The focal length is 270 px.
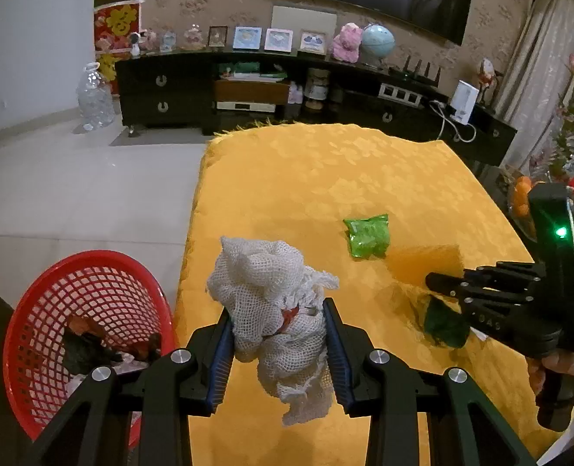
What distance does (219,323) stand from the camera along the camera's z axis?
0.095 meters

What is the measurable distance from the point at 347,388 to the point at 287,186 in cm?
31.8

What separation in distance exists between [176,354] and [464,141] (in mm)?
1698

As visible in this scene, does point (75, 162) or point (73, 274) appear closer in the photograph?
point (73, 274)

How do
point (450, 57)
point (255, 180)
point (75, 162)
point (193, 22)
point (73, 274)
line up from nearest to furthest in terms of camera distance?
point (73, 274), point (255, 180), point (75, 162), point (193, 22), point (450, 57)

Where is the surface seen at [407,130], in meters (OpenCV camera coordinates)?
(0.634, -0.538, 1.237)

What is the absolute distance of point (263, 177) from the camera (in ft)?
1.231

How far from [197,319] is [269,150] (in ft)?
1.000

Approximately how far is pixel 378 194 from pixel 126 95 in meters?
1.271

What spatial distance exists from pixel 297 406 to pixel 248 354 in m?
0.034

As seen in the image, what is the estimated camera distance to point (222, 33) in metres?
0.965

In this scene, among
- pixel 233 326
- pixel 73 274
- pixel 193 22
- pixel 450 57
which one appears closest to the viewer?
pixel 233 326

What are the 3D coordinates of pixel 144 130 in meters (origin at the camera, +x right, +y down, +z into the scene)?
(-0.779, -0.571, 1.253)

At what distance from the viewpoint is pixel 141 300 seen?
239 millimetres

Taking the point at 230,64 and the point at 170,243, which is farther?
the point at 230,64

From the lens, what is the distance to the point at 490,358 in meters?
0.215

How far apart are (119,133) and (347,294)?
153.0cm

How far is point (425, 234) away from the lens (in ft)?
1.128

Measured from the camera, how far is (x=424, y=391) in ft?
0.205

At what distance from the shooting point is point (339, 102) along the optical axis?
1166 millimetres

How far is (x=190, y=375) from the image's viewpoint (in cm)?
6.8

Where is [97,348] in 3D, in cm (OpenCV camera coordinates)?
(-21.7, 13.2, 23.0)
